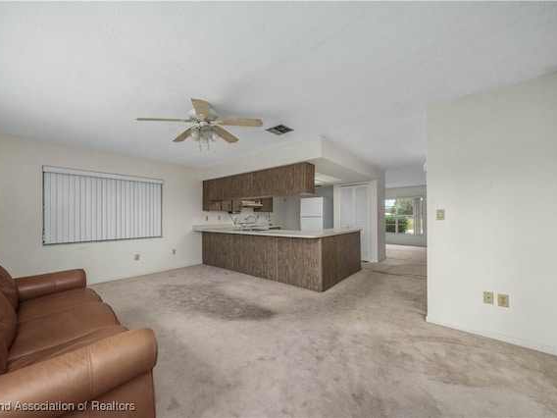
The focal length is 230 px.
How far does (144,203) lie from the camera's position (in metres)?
4.63

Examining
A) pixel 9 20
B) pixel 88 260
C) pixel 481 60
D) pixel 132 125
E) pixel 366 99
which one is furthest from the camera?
pixel 88 260

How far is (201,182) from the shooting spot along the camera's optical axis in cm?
567

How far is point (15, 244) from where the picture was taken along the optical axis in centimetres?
318

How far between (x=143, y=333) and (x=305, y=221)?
5930mm

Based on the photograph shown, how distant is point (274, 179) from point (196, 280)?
234cm

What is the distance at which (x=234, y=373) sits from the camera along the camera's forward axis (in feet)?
5.53

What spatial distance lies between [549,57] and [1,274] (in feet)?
15.2

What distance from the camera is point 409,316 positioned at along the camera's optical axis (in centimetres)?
268

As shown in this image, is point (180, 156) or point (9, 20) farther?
point (180, 156)

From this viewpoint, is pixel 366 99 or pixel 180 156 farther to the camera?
pixel 180 156

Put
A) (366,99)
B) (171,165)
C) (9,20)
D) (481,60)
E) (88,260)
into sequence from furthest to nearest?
(171,165) → (88,260) → (366,99) → (481,60) → (9,20)

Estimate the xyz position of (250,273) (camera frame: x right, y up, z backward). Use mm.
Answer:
(-576, -1281, -4548)

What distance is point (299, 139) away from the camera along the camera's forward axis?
3561 mm

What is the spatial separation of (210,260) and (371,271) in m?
3.62

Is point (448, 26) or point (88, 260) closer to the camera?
point (448, 26)

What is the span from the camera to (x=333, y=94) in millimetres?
2272

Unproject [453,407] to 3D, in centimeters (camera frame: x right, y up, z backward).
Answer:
(105, -120, -142)

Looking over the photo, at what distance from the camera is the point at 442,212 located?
2494mm

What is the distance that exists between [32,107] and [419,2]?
11.8 ft

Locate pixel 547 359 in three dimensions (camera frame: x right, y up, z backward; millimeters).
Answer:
(2138, -1200, -1907)

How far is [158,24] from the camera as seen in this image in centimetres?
136

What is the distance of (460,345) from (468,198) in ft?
4.51
